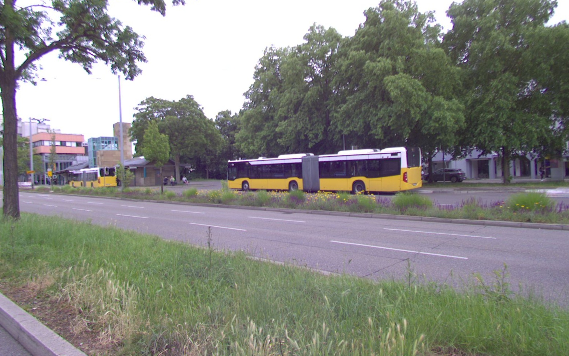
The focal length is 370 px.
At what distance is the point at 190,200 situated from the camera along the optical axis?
2438 centimetres

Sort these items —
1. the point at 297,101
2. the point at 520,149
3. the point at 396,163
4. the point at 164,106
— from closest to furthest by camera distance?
1. the point at 396,163
2. the point at 520,149
3. the point at 297,101
4. the point at 164,106

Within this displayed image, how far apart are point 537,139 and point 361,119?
11.5 metres

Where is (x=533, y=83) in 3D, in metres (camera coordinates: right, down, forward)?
(17.06, -6.32, 26.13)

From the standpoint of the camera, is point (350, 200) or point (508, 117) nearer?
point (350, 200)

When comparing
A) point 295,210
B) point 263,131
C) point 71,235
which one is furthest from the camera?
point 263,131

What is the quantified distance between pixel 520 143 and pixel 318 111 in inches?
651

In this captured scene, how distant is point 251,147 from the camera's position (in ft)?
123

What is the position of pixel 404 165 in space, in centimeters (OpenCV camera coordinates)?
(745, -75, 2341)

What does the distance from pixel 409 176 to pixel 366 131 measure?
325 inches

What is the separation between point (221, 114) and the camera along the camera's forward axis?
75.6 m

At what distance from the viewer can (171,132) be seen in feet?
169

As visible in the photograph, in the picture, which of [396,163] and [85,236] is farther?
[396,163]

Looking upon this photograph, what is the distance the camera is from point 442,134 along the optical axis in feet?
81.2

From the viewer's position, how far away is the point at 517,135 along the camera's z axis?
2623cm

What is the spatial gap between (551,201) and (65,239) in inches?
546

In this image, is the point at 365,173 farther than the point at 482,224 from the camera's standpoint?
Yes

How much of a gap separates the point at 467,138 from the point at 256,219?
19972mm

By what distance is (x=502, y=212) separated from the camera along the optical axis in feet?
41.3

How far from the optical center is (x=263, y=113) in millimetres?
38379

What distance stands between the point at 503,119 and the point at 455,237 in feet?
67.3

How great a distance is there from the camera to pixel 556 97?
86.7 ft

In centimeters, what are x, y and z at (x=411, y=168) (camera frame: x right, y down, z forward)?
(812, -61, 2397)
